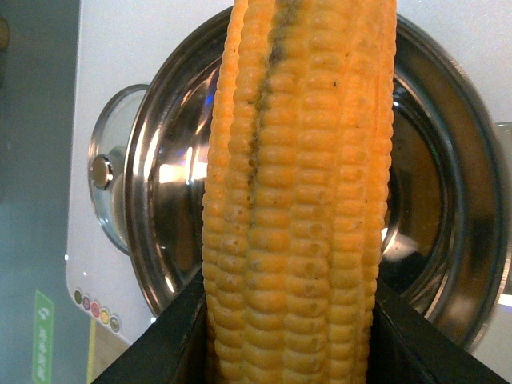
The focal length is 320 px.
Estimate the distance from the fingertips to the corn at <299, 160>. 1.8 inches
